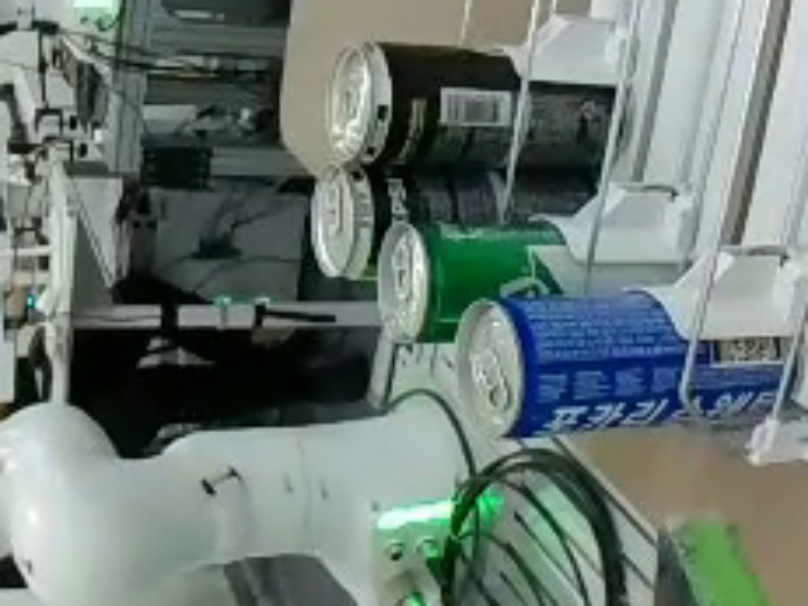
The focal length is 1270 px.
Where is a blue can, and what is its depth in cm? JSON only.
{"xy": [543, 362], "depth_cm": 44.3}
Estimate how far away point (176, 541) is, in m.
0.96
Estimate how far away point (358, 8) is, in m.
0.96
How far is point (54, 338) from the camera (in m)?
2.68
